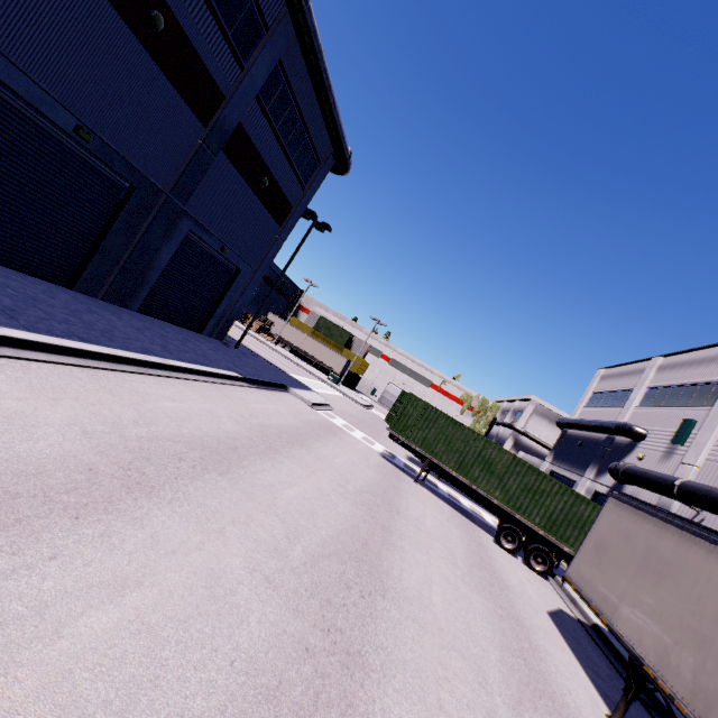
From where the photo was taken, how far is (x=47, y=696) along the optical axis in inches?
101

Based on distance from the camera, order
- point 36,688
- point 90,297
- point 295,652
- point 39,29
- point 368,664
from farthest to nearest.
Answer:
1. point 90,297
2. point 39,29
3. point 368,664
4. point 295,652
5. point 36,688

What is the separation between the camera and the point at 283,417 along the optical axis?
14.4 metres

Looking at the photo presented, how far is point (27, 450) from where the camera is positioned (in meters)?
4.69

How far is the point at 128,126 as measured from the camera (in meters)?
11.8

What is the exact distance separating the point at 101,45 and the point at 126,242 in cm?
600

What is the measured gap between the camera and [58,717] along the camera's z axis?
8.18ft

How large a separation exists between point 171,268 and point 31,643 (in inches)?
657

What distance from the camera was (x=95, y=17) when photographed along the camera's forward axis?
9.71m

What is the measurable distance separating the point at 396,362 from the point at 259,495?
206 feet

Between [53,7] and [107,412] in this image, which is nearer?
[107,412]

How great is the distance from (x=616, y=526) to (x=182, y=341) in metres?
16.4

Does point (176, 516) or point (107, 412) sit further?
point (107, 412)

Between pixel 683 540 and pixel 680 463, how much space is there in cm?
1489

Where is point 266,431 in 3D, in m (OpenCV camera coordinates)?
(-2.94, 2.30, 11.40)

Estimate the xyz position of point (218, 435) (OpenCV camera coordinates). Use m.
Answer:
(-3.45, 1.88, 8.80)

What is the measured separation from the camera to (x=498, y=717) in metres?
5.09

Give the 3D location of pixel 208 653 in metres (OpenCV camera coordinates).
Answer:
(-1.48, 2.90, 3.53)

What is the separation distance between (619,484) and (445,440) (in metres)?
13.2

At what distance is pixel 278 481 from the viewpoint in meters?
8.31

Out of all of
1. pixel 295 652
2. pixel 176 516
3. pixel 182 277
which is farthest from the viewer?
pixel 182 277

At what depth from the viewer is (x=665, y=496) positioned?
1658 centimetres
